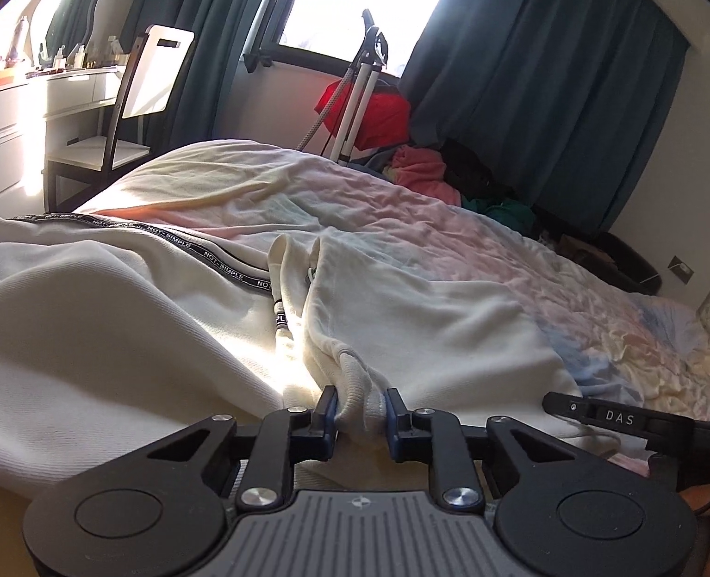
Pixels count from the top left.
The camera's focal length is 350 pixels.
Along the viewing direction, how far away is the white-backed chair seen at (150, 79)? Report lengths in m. 0.919
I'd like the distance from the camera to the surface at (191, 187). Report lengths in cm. 41.4
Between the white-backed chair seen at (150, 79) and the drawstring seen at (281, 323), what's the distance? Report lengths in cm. 125.4
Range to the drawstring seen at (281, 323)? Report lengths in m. 0.242
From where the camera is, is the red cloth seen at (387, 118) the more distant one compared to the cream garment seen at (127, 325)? yes
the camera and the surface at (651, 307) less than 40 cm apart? no
